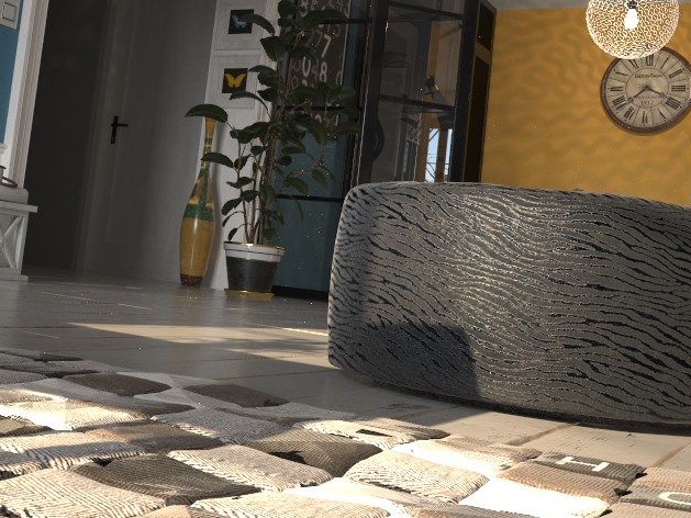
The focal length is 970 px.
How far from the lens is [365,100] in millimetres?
5499

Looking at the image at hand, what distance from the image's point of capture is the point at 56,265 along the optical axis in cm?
716

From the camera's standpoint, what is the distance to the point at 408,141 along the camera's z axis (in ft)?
18.4

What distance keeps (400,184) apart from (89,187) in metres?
5.92

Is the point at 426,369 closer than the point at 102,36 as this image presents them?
Yes

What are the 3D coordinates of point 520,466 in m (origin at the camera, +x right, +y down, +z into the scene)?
(0.16, 0.19, 0.92)

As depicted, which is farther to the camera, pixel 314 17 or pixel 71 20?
pixel 71 20

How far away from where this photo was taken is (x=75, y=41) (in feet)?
23.7

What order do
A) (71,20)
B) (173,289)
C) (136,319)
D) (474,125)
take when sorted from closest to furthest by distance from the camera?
(136,319), (173,289), (71,20), (474,125)

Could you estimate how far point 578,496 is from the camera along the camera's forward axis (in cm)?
83

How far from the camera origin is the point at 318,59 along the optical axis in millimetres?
6182

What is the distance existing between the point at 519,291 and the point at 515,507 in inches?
26.8

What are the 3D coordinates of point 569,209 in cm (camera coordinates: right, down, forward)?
(32, -7, 143)

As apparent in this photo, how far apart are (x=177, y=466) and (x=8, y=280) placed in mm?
3494

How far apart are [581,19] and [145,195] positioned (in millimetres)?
3942

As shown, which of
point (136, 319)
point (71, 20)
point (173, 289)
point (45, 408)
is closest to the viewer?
point (45, 408)

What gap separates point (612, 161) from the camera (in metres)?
7.97

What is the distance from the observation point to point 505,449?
3.38ft

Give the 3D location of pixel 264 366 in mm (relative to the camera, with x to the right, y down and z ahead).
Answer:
(-146, 190, 1749)

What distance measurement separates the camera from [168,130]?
694cm

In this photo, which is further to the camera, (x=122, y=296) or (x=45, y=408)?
(x=122, y=296)

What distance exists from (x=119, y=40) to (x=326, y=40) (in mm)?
1915

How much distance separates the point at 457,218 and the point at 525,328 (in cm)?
19
